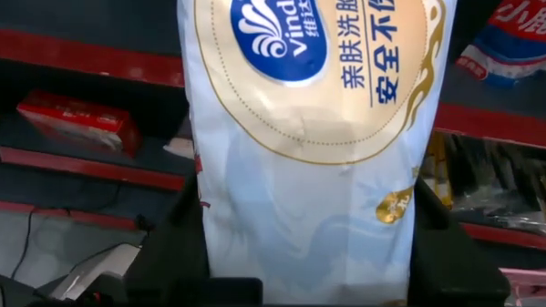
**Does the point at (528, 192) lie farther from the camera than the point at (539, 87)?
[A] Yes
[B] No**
A

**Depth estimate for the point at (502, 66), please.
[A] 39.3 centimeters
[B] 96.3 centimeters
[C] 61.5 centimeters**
A

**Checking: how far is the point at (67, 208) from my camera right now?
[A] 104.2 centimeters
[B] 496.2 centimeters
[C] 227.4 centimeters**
A

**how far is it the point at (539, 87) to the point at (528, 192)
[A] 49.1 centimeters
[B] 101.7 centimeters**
A

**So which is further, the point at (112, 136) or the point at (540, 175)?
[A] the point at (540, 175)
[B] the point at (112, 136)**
A

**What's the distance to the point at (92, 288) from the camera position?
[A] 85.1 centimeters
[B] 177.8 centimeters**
A

